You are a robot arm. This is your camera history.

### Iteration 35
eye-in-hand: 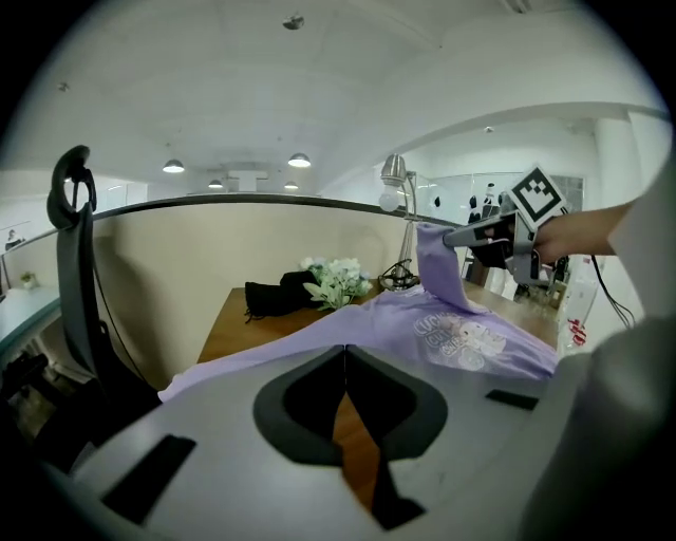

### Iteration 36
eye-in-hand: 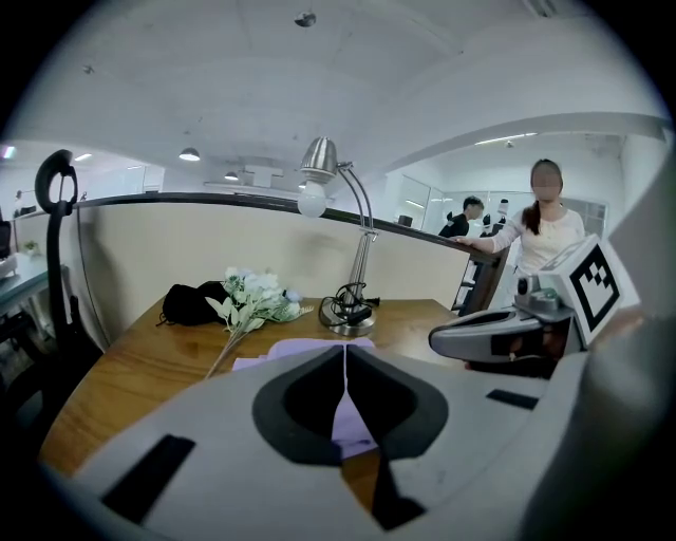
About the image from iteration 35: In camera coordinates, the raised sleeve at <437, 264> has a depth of 10.6 inches.
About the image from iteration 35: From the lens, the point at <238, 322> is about 11.6 inches away.
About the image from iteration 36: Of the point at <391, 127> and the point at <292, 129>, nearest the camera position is the point at <391, 127>.
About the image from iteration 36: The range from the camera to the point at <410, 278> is 23.6 inches.
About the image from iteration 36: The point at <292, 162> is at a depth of 160.8 inches.
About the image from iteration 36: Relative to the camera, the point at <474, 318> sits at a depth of 5.2 inches.
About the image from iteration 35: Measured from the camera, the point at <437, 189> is 133.5 inches away.
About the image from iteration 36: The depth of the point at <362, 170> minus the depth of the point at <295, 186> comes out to -65.2 inches.
